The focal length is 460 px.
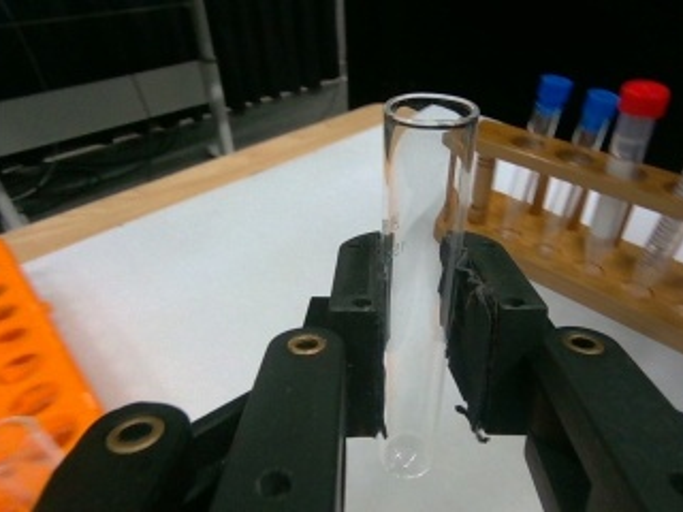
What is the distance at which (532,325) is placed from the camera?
2.73 inches

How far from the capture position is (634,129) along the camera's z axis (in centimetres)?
22.5

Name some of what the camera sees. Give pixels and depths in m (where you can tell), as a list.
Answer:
- clear glass test tube (423,278)
- wooden rack (666,289): 0.273 m

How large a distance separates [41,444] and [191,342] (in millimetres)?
155

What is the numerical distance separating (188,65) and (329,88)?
1.02 metres

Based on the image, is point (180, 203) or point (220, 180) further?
point (220, 180)

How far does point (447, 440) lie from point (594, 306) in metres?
0.14

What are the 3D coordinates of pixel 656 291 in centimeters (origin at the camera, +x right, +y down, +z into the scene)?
(19.4, 2.2, 27.1)

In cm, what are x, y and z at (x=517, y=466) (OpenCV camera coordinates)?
(8.1, 9.6, 20.6)

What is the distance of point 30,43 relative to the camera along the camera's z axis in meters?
1.57

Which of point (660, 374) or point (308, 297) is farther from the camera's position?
point (308, 297)

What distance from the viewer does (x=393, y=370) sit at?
0.289 feet

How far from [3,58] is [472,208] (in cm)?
177.4

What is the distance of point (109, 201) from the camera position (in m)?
0.46

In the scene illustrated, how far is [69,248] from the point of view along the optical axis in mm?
364

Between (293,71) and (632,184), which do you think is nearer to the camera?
(632,184)

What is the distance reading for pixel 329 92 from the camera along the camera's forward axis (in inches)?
98.23

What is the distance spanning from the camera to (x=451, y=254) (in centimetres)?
7.3
